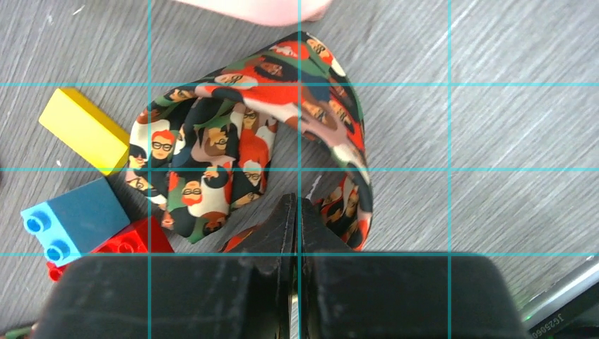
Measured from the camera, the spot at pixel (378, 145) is 17.5 cm away.
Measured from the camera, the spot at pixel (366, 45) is 16.1 cm away.
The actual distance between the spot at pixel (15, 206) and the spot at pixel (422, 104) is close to 28.1 cm.
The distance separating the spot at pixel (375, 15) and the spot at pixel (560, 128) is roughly 11.6 cm.
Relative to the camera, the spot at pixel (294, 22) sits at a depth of 8.6 cm.
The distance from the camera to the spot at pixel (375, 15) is 15.6 cm.
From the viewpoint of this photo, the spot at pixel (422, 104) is 16.6 cm away.
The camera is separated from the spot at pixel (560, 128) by 16.2 cm.
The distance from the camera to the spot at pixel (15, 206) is 21.5 cm.
